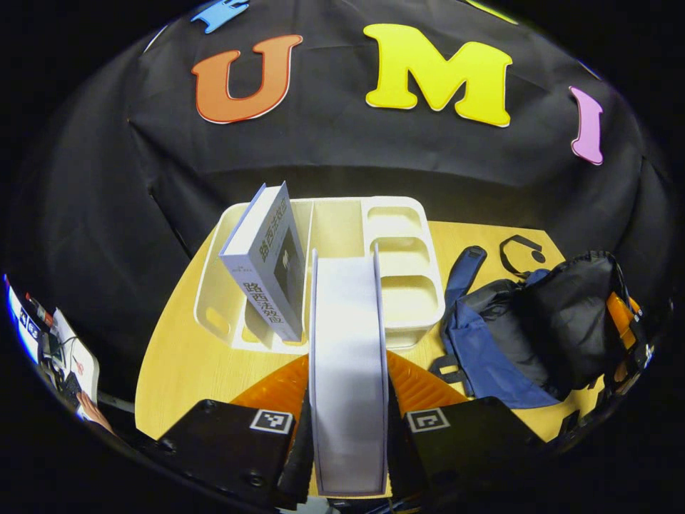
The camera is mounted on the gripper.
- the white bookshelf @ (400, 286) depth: 0.306 m.
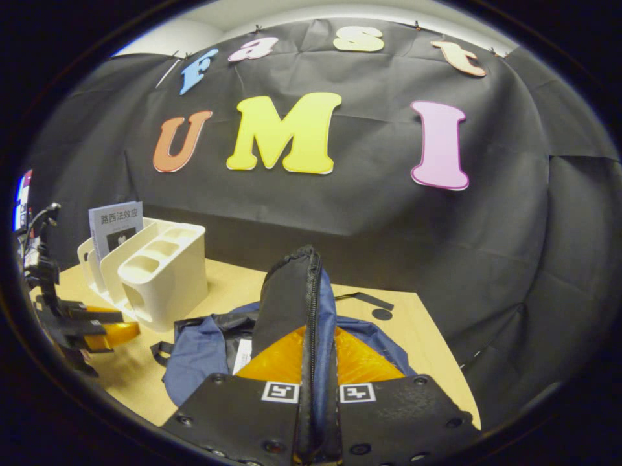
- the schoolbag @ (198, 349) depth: 0.263 m.
